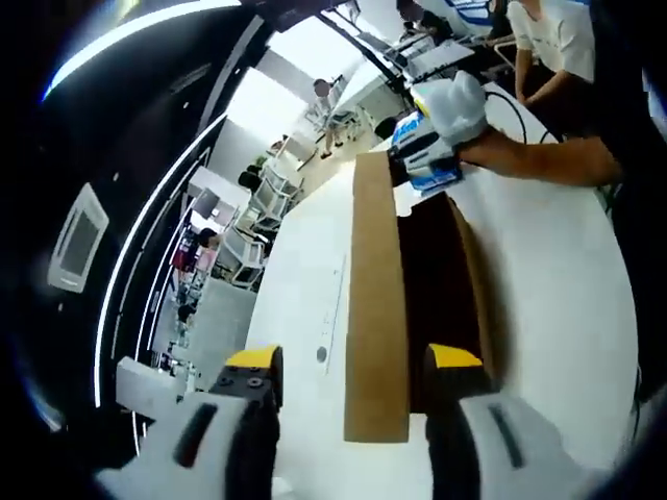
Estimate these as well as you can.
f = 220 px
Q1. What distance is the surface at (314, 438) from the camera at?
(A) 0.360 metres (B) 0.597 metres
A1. (A) 0.360 metres

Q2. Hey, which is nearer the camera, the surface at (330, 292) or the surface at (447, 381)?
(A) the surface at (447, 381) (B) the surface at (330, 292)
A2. (A) the surface at (447, 381)

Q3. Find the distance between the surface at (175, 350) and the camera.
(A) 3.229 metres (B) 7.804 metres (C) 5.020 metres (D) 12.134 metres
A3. (A) 3.229 metres

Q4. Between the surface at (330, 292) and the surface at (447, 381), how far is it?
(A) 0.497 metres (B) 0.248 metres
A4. (A) 0.497 metres

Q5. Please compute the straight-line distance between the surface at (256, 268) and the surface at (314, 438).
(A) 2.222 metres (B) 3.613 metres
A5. (A) 2.222 metres

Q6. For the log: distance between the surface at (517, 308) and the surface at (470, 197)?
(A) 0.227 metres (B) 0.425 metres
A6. (A) 0.227 metres

